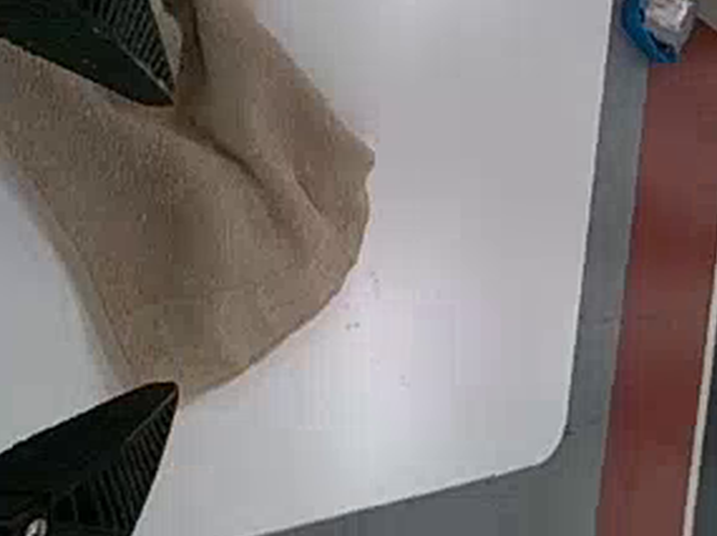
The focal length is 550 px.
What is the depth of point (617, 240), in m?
2.094
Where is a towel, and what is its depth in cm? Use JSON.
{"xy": [197, 197], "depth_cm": 27.8}
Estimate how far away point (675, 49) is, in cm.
204.6
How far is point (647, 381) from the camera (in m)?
2.337
